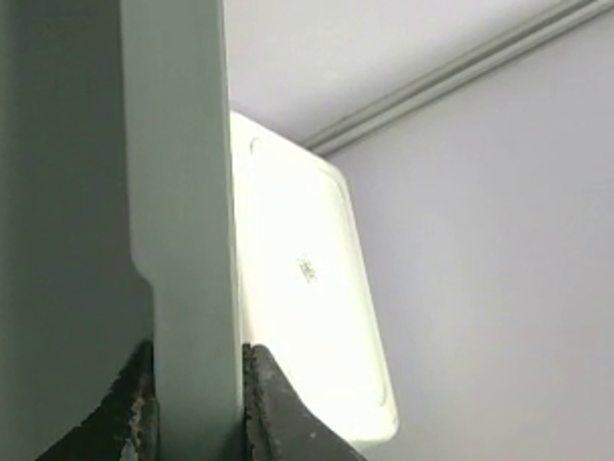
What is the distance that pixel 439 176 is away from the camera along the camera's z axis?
3.428 ft

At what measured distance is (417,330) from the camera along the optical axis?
1.02 meters

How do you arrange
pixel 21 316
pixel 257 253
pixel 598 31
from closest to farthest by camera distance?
pixel 21 316 < pixel 257 253 < pixel 598 31

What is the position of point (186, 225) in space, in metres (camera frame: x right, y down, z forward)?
(-0.017, -0.001, 0.111)

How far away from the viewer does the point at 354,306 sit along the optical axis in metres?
0.98

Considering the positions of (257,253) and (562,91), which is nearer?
(257,253)

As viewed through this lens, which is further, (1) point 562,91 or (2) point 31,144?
(1) point 562,91

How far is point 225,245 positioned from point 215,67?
2.5 cm

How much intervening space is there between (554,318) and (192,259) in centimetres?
87.9

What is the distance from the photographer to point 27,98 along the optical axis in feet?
0.54

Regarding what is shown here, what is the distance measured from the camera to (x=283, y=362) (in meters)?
0.81

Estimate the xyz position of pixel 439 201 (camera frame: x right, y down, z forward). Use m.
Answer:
(0.166, -0.036, 1.039)

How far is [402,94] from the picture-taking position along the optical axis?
1.08 meters

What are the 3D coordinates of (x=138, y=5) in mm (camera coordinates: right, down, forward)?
(-24, -32, 112)

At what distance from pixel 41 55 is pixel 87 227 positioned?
39 millimetres

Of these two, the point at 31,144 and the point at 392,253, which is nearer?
the point at 31,144

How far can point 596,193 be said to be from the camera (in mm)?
935

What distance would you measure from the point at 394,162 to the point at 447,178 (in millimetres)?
80

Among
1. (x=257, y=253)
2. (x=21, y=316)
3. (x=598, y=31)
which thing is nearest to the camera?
(x=21, y=316)

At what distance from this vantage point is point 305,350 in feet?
2.78

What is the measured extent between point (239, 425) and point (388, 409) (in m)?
0.86

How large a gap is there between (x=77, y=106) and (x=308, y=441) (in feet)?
0.33

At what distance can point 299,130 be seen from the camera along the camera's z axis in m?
1.13
